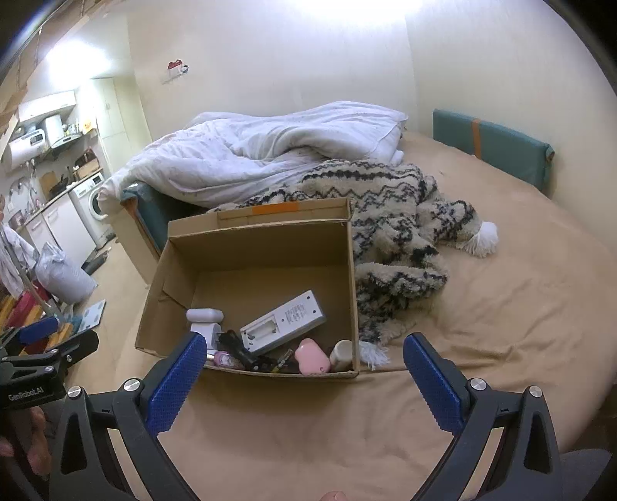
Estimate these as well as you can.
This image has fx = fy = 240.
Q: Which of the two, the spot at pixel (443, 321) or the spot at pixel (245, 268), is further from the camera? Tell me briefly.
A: The spot at pixel (245, 268) is more distant.
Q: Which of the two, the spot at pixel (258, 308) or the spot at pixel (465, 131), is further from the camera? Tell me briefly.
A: The spot at pixel (465, 131) is more distant.
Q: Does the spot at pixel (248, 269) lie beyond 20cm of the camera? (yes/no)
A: yes
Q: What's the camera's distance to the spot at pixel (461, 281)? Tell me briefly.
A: Roughly 35.3cm.
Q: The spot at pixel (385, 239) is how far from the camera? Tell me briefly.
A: 36.0cm.
